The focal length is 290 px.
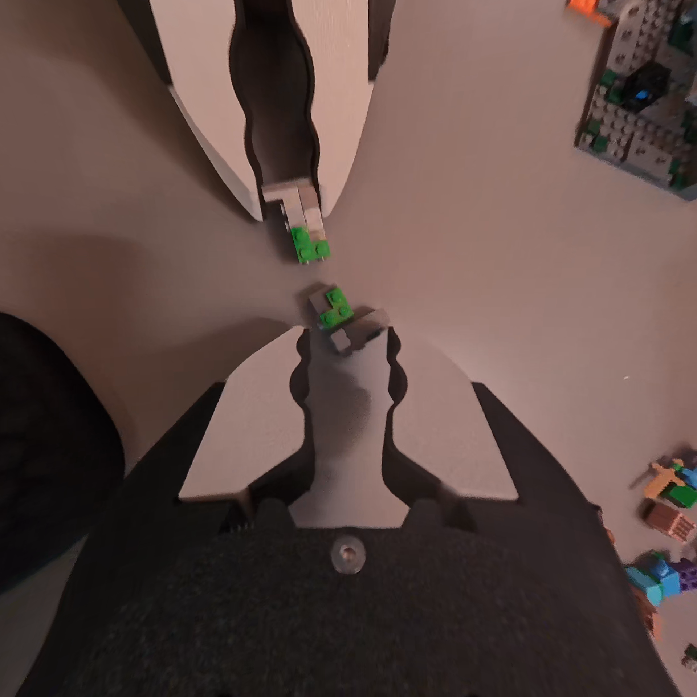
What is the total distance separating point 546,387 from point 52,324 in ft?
0.914

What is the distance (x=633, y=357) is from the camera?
7.78 inches

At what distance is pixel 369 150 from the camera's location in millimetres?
167

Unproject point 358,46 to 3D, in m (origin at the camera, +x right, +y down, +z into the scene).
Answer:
(0.003, -0.109, 0.105)

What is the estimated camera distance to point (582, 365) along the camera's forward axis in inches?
7.54

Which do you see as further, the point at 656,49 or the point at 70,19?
the point at 656,49

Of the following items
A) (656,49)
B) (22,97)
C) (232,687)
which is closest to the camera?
(232,687)

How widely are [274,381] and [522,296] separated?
0.167m

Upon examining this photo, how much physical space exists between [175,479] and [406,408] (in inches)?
2.33

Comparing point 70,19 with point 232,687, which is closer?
point 232,687

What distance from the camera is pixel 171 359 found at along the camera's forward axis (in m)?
0.153

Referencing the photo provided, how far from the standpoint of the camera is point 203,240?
0.505 ft

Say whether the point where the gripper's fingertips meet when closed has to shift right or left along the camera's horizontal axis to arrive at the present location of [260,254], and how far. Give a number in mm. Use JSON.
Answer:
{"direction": "left", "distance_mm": 48}

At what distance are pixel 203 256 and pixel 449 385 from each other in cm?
13.9

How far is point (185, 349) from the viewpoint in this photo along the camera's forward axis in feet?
0.505

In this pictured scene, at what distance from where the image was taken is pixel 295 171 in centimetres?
16.1

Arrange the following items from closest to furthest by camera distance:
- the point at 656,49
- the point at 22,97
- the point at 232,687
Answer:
the point at 232,687
the point at 22,97
the point at 656,49

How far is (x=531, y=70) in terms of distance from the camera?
0.181 meters

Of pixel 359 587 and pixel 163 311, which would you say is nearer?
pixel 359 587

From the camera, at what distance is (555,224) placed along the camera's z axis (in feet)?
0.611

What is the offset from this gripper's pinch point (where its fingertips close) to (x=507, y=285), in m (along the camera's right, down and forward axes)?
(0.099, -0.031, 0.038)

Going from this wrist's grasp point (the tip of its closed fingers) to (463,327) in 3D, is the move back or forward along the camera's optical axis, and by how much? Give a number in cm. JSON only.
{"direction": "forward", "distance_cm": 3.4}

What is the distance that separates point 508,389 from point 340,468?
11.5 centimetres

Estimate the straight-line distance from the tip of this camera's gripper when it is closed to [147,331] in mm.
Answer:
104

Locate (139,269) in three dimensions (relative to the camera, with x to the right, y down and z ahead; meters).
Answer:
(-0.107, -0.040, 0.149)

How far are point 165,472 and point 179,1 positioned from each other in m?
0.142

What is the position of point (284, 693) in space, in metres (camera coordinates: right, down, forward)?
(-0.008, 0.043, 0.037)
